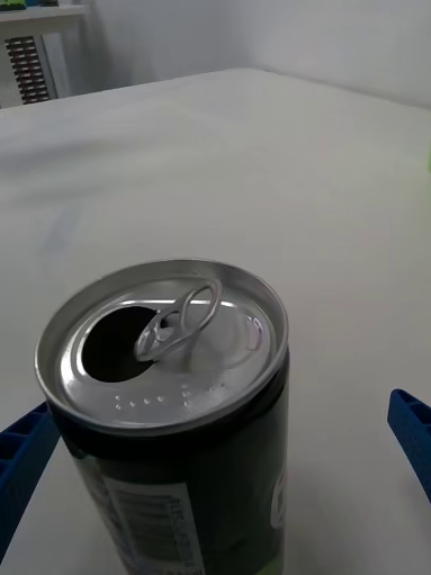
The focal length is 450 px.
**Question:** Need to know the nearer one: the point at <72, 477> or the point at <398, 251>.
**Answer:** point at <72, 477>

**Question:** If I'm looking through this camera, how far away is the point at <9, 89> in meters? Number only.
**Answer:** 1.396

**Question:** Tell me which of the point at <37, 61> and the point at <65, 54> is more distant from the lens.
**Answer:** point at <37, 61>

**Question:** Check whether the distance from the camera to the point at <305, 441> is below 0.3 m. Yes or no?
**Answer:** Yes

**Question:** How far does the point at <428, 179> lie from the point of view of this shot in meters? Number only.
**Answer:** 0.390

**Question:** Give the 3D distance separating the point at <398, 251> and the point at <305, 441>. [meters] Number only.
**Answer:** 0.168

